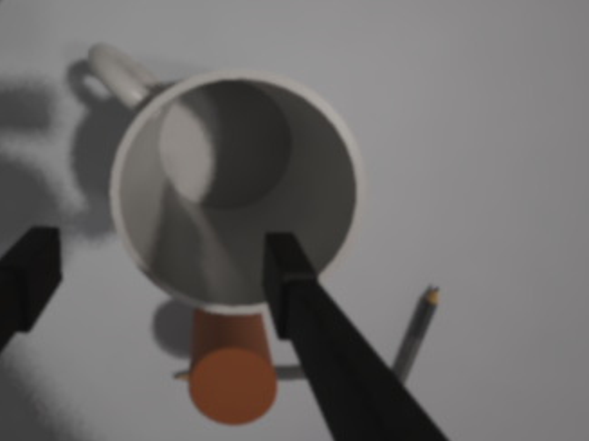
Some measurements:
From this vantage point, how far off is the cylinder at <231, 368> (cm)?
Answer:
21.1 cm
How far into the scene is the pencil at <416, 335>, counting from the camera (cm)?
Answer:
29.3 cm
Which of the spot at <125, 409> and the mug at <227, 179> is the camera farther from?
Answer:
The spot at <125, 409>
